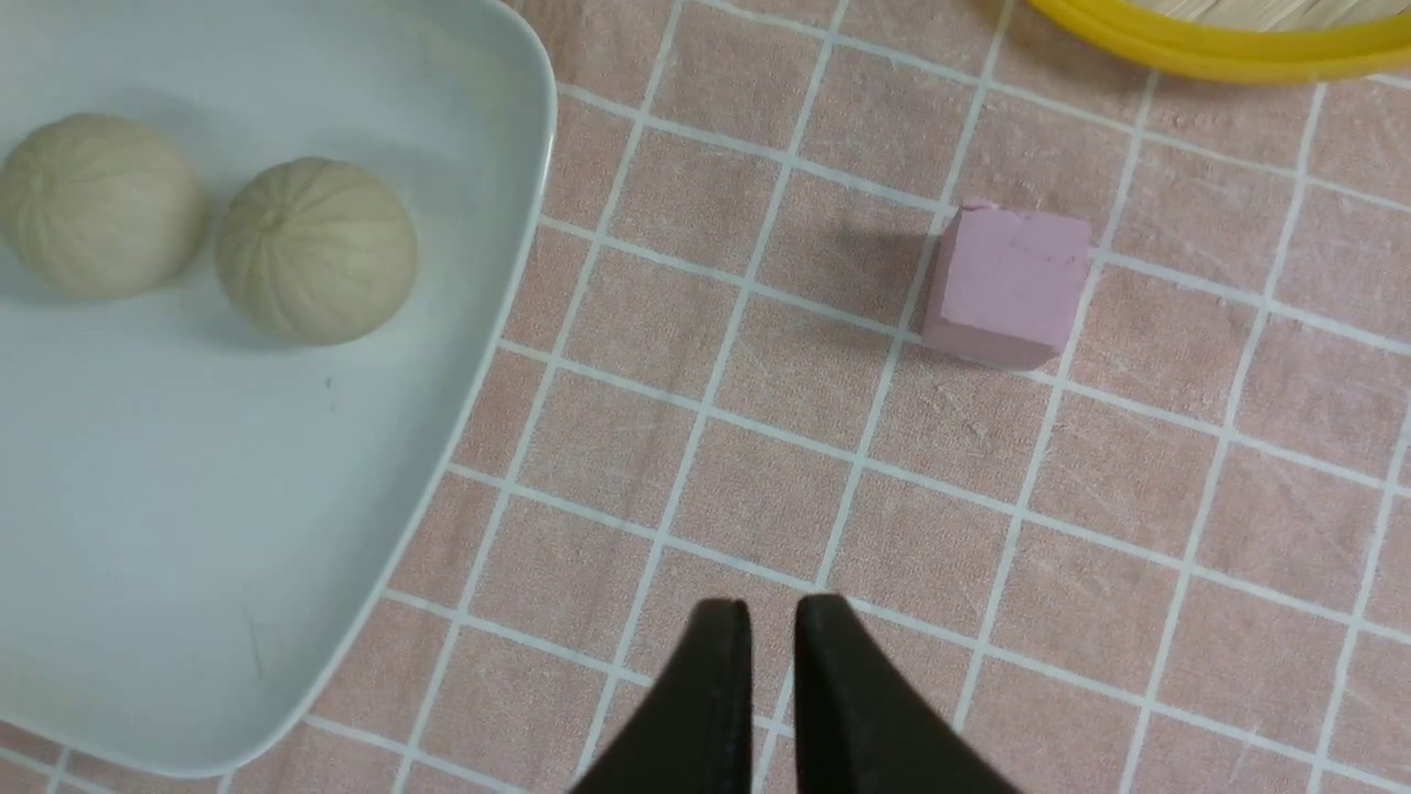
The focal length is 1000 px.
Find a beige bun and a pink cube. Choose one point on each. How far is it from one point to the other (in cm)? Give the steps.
Beige bun: pixel (100, 204), depth ≈ 26.6 cm
Pink cube: pixel (1004, 283), depth ≈ 26.4 cm
Offset across the image ≈ 24.0 cm
Depth offset = 26.6 − 26.4 = 0.2 cm
Straight-line distance = √(offset across the image² + depth offset²) = √(24.0² + 0.2²) = 24.0 cm
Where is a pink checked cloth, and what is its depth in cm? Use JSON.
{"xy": [1159, 495], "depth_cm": 29.0}
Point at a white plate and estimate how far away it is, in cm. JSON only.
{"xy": [222, 528], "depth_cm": 29.0}
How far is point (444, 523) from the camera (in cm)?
29.7
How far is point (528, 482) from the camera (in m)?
0.298
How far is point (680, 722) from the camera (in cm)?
8.6
